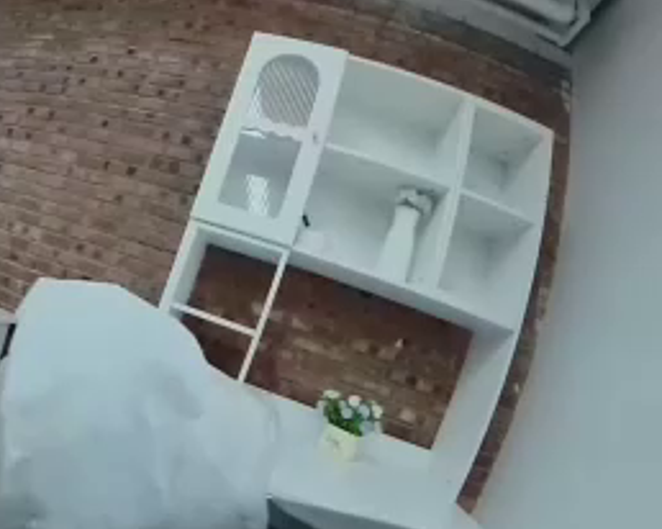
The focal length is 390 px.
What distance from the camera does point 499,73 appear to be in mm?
1652

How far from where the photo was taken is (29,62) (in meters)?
1.329

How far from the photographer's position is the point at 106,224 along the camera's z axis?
129.2 cm

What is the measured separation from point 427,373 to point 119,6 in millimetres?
1993

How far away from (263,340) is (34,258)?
0.967 meters

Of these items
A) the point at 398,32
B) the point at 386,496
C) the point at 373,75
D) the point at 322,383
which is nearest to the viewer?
the point at 386,496

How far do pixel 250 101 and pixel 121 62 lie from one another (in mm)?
765

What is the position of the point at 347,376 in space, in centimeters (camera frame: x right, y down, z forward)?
(7.0, 38.4, 137.5)

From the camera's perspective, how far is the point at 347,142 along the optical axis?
4.477 ft

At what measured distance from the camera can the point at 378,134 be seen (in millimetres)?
1388

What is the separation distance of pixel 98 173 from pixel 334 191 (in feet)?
2.939

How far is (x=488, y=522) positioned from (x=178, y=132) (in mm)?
1838

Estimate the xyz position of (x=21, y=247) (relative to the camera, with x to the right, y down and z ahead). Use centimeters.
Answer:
(-119.9, -10.2, 121.0)

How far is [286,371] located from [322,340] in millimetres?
164

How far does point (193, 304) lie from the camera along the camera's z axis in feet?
4.273

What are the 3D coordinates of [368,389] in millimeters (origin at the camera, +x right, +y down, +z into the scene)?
(144, 429, 1383)

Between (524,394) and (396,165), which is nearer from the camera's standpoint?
(396,165)

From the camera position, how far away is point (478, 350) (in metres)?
1.311

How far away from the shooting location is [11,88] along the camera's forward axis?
1296mm

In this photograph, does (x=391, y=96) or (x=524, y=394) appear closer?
(x=391, y=96)

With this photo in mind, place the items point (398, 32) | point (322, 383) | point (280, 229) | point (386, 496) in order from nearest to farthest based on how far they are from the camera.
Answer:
point (386, 496), point (280, 229), point (322, 383), point (398, 32)

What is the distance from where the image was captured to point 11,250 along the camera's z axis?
47.22 inches

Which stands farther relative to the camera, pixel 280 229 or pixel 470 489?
pixel 470 489
